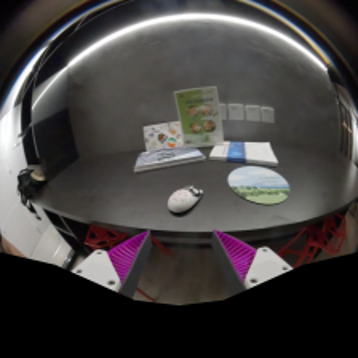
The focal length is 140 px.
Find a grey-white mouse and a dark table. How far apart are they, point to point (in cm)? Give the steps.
Grey-white mouse: at (184, 198), depth ~ 33.4 cm
Dark table: at (112, 189), depth ~ 47.2 cm
Difference in the image plane ~ 25.7 cm
Depth difference = 47.2 - 33.4 = 13.8 cm
Distance = sqrt(difference in the image plane**2 + depth difference**2) = sqrt(25.7**2 + 13.8**2) = 29.2 cm
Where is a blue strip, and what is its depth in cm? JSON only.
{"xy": [243, 154], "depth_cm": 55.8}
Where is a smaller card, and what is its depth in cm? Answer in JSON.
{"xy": [162, 136], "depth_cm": 76.2}
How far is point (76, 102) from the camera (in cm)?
73.4
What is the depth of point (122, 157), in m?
0.782
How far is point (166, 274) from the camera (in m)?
1.116
